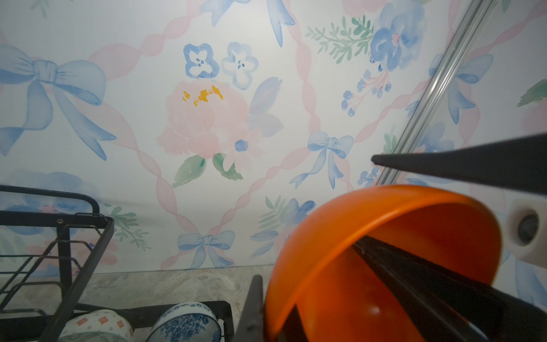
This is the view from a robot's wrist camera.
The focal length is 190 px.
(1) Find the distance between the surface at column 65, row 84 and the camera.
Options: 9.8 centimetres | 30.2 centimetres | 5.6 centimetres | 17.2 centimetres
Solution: 30.2 centimetres
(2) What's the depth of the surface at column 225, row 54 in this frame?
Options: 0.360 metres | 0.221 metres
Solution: 0.360 metres
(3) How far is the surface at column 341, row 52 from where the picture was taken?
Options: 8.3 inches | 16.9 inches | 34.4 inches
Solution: 16.9 inches
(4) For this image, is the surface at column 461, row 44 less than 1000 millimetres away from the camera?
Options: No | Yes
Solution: Yes
